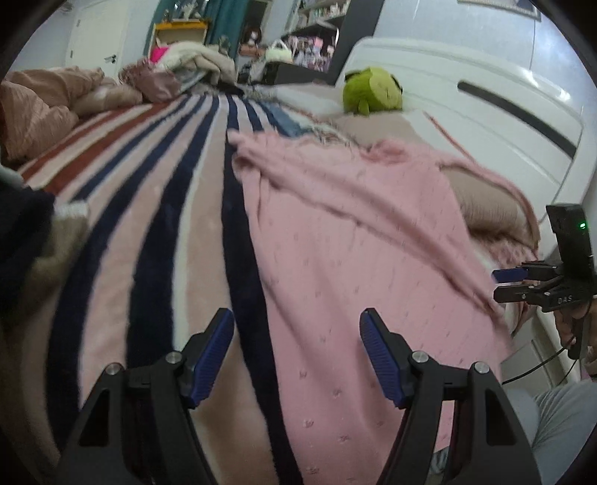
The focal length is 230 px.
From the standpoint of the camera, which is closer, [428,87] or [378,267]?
[378,267]

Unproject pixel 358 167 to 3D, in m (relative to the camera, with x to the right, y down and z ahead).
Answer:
(0.118, -0.164, 0.411)

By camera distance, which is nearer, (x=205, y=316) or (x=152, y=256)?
(x=205, y=316)

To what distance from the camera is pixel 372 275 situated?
19.6 cm

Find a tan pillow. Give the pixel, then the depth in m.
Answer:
[485,198], 0.308 m

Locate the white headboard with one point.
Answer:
(504, 97)

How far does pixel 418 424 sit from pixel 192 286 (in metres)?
0.15

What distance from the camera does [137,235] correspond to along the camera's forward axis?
0.17 m

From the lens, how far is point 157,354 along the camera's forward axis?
0.10 meters

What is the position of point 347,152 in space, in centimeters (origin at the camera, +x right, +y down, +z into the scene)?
(11.5, -23.0, 48.4)

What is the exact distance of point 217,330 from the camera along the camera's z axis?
94 mm

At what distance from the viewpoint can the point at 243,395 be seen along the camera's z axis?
105mm

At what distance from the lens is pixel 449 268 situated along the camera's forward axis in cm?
22.2

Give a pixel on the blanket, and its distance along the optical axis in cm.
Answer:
(157, 209), 20.0 cm

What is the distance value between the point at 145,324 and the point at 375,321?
13.4cm

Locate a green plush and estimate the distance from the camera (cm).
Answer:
(373, 91), 62.9 cm

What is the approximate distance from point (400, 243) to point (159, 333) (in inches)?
9.72

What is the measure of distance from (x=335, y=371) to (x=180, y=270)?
0.423ft

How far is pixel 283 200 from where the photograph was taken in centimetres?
24.7

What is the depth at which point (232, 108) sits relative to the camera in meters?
0.71

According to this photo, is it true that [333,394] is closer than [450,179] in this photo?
Yes
